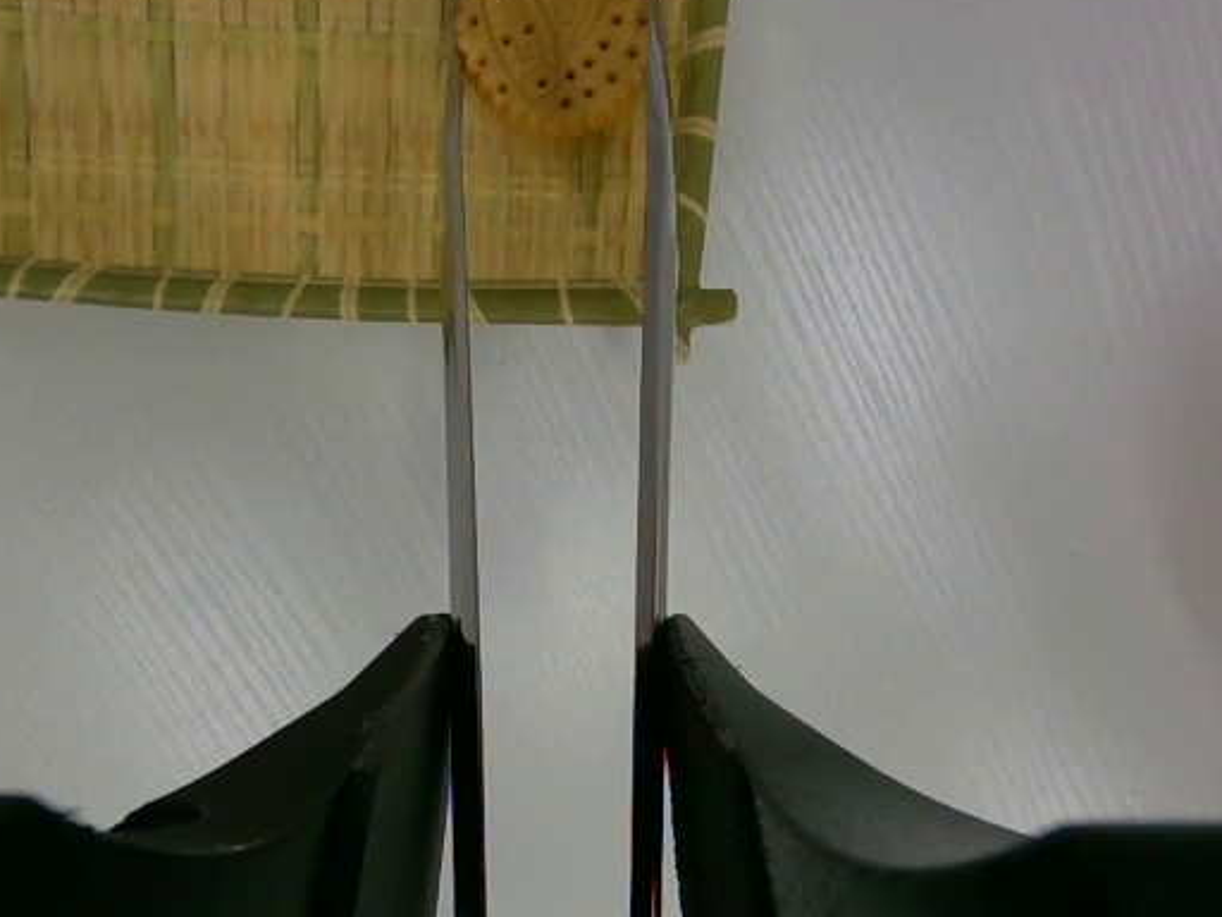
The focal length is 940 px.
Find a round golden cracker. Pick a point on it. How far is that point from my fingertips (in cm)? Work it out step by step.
Where the fingertips would meet: at (552, 640), depth: about 14.9 cm
Round golden cracker: at (552, 17), depth: about 20.8 cm
Ahead = object depth - fingertip depth = 20.8 - 14.9 = 5.9 cm
Right of the fingertips: about 0.0 cm
Down from the fingertips: about -13.2 cm
Straight-line distance = sqrt(ahead^2 + right^2 + down^2) = sqrt(5.9^2 + 0.0^2 + (-13.2)^2) = 14.5 cm
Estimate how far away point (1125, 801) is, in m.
0.284
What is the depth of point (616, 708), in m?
0.271
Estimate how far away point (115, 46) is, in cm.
21.7
